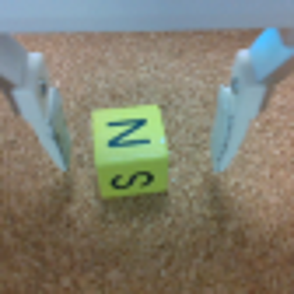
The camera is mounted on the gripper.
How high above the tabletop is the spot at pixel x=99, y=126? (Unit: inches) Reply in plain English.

Relative to the tabletop, the height of the spot at pixel x=99, y=126 is 1.4 in.

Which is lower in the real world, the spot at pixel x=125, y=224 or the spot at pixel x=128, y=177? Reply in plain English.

The one that's lower is the spot at pixel x=125, y=224.

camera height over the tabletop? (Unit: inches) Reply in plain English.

The lens's height over the tabletop is 7.1 in.

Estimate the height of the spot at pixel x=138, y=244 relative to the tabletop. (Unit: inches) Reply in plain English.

The spot at pixel x=138, y=244 is 0.0 in above the tabletop.

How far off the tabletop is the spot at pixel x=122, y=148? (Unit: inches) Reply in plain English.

Measured up from the tabletop, the spot at pixel x=122, y=148 is at 1.4 in.

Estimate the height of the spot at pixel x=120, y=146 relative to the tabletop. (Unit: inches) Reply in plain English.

The spot at pixel x=120, y=146 is 1.4 in above the tabletop.

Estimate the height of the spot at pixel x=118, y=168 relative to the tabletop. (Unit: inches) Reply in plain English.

Relative to the tabletop, the height of the spot at pixel x=118, y=168 is 1.2 in.

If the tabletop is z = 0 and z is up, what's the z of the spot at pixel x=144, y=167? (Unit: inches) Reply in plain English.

Relative to the tabletop, the height of the spot at pixel x=144, y=167 is 1.1 in.

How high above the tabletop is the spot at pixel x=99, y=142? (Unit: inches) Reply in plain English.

Measured up from the tabletop, the spot at pixel x=99, y=142 is at 1.4 in.

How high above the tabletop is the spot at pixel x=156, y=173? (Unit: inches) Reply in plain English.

Measured up from the tabletop, the spot at pixel x=156, y=173 is at 0.8 in.

